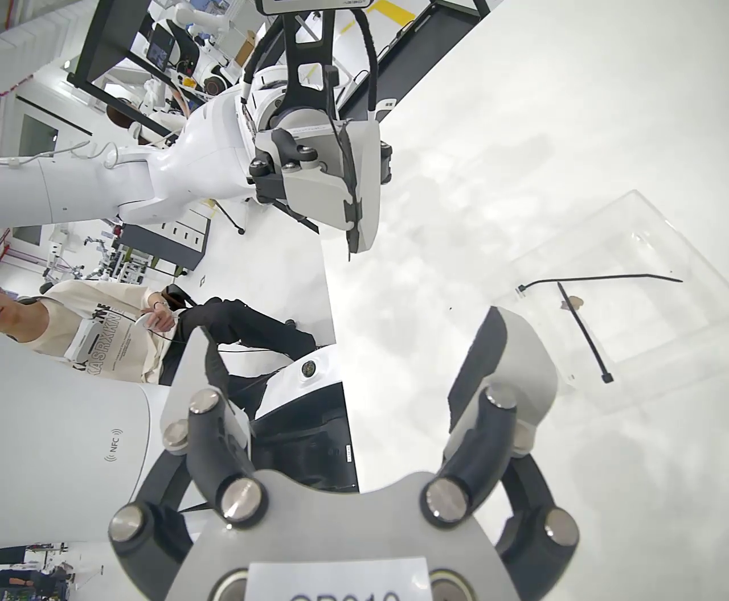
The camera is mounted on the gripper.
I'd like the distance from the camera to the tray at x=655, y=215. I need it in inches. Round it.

Approx. 7 inches.

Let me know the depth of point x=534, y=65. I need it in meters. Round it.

Approx. 0.28 meters.

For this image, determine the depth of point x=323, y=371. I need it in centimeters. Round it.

Approx. 65 centimeters.

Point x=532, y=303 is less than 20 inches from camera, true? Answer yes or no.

Yes.

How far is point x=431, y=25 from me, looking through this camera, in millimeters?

Approx. 753 millimeters.

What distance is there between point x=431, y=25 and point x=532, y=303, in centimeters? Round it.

Approx. 100 centimeters.

